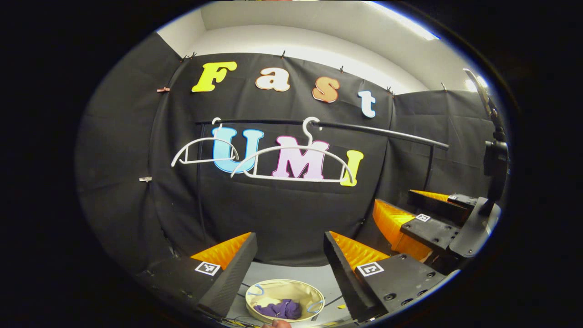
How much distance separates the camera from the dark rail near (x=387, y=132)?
about 0.310 metres
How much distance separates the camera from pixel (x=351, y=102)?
about 0.962 metres
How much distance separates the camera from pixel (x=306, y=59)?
about 0.878 metres
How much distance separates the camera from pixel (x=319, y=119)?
about 0.933 metres
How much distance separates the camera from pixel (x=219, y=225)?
about 0.871 metres
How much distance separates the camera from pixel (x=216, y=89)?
about 0.766 metres
